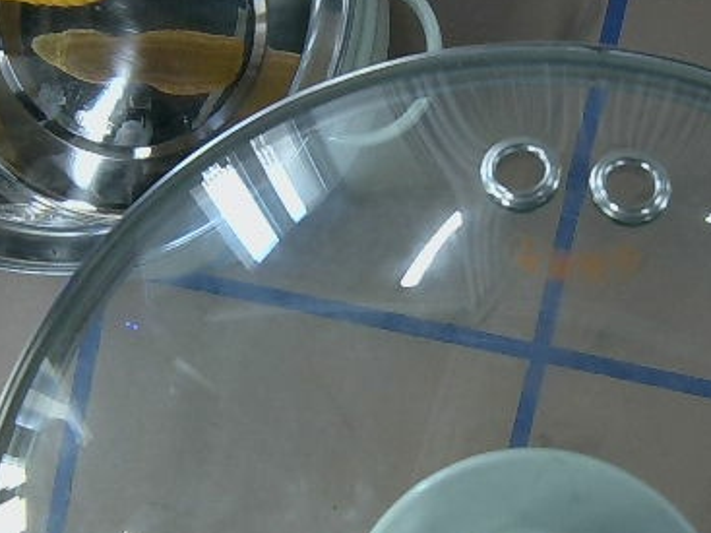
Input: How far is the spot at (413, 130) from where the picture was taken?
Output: 8.5 in
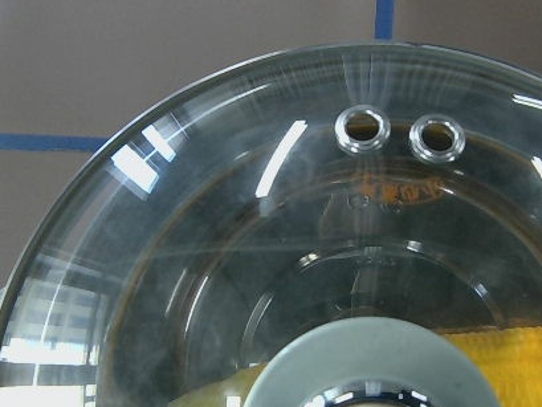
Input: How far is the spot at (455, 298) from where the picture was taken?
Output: 9.9 in
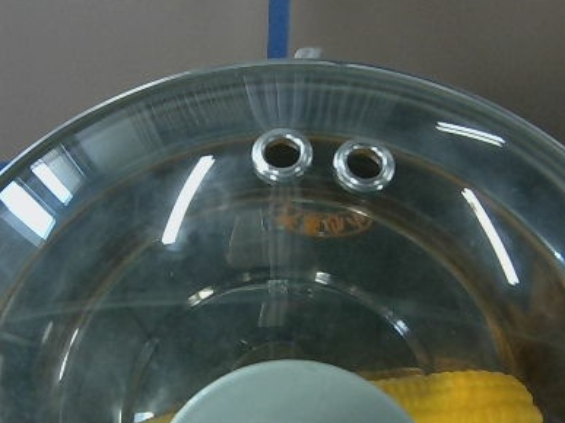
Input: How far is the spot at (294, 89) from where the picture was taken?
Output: 8.3 in
